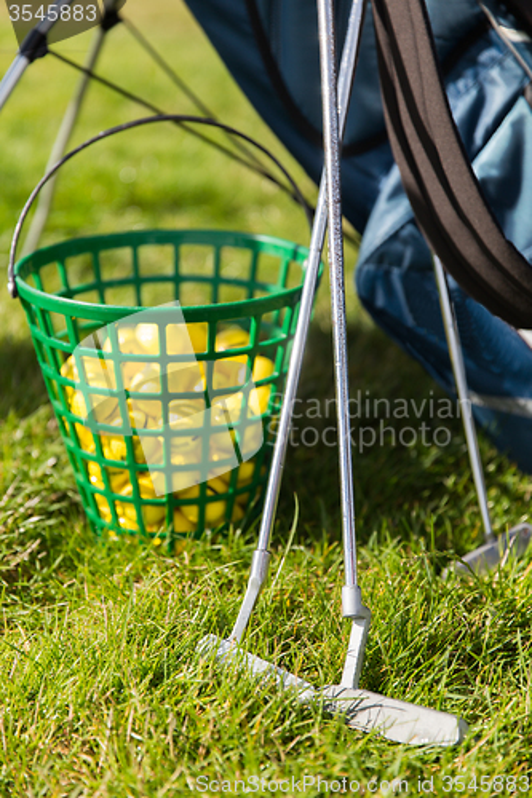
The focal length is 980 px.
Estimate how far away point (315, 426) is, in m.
1.03
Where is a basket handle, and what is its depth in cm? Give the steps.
Pixel: (130, 126)
Opposite edges: (24, 206), (258, 142)
Apparent size = sqrt((258 - 24)^2 + (206 - 142)^2) = 243 px
Actual size ≈ 19.4 cm
Distance = focal length * actual size / apparent size = 980 * 19.4 / 243 = 78.2 cm
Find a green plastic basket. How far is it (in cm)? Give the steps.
Pixel: (147, 387)
Opposite edges: (147, 118), (173, 540)
Apparent size = sqrt((173 - 147)^2 + (540 - 118)^2) = 423 px
Actual size ≈ 35.7 cm
Distance = focal length * actual size / apparent size = 980 * 35.7 / 423 = 82.7 cm
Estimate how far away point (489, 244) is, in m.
0.73
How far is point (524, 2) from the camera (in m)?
0.75
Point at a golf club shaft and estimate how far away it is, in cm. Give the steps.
Pixel: (464, 393)
Opposite edges: (435, 256), (489, 540)
Apparent size = sqrt((489 - 435)^2 + (540 - 256)^2) = 289 px
Actual size ≈ 24.4 cm
Distance = focal length * actual size / apparent size = 980 * 24.4 / 289 = 82.7 cm
